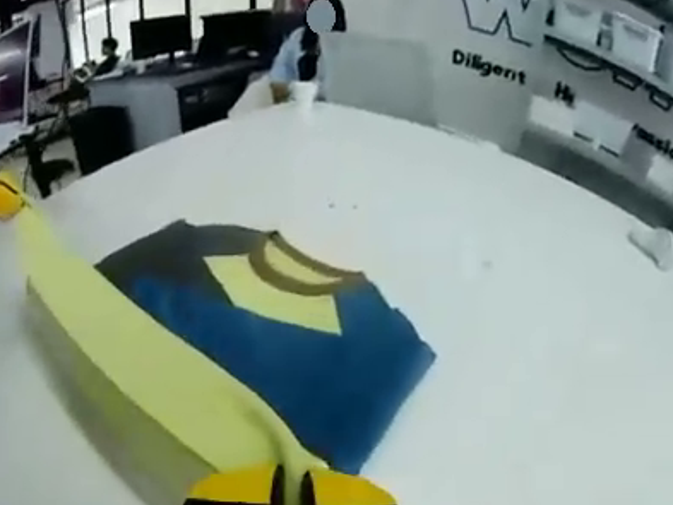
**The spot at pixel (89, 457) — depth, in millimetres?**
Roughly 189 mm

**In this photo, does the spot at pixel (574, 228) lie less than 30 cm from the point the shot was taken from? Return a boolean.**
False

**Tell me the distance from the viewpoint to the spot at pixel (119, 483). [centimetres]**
Roughly 18.0 cm

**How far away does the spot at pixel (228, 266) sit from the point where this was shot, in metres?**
Roughly 0.382 m

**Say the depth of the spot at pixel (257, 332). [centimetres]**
Roughly 30.9 cm

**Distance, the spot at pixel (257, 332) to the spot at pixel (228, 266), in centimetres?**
Roughly 10.4 cm

